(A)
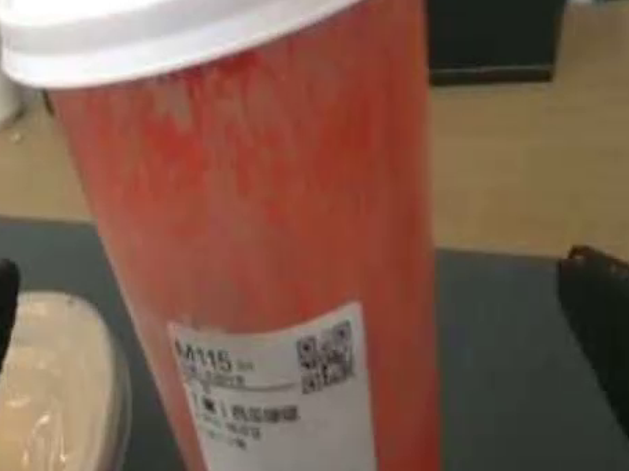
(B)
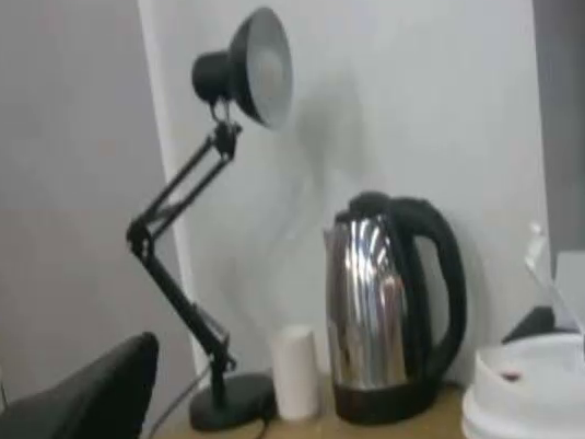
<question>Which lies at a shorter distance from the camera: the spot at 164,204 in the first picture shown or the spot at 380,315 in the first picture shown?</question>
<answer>spot at 164,204 in the first picture shown</answer>
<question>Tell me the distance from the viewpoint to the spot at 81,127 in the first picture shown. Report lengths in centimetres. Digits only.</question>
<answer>11.2</answer>
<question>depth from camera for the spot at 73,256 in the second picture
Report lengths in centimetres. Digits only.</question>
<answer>117.0</answer>
